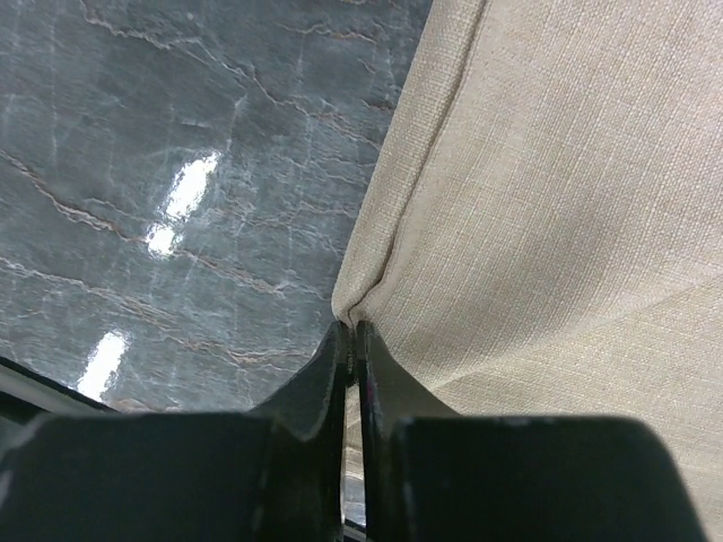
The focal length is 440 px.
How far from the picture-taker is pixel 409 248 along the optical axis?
0.468ft

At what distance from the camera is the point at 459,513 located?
0.099 feet

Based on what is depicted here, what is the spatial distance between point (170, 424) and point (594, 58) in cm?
14.1

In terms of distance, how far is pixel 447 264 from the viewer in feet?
0.476

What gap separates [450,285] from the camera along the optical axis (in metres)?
0.147

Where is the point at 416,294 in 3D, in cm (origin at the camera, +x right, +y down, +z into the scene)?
(1.9, 0.7, 14.8)

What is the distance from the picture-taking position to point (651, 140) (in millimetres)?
132

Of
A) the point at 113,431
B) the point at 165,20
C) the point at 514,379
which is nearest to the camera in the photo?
the point at 113,431

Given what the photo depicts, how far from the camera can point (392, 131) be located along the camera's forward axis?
0.428 feet

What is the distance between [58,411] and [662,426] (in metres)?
0.232

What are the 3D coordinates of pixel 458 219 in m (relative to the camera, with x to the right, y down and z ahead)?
(0.031, -0.017, 0.140)

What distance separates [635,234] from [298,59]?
0.117m

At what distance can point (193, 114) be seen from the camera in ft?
0.425

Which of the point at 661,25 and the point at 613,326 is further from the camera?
the point at 613,326

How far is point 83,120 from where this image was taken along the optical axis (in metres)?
0.130

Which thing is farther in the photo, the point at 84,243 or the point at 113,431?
the point at 84,243

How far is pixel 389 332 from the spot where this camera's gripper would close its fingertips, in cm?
1.3

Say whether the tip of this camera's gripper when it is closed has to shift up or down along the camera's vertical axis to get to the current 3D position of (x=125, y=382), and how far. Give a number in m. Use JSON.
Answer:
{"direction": "down", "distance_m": 0.020}

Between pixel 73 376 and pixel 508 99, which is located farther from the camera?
pixel 73 376

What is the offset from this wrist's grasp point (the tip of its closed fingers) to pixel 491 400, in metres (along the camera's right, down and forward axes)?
(0.052, 0.027, 0.016)

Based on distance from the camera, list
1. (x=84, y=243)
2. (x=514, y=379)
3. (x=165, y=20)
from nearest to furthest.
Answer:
(x=165, y=20) → (x=84, y=243) → (x=514, y=379)

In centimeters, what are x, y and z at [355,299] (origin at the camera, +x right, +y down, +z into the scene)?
(-0.1, 0.9, 14.8)

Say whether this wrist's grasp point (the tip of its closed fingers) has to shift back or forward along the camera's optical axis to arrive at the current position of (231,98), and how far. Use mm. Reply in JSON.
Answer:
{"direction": "back", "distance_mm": 21}

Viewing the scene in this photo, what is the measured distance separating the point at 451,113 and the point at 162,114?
0.085 m

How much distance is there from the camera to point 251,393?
0.162 meters

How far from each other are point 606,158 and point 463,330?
70 mm

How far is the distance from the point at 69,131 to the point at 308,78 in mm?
74
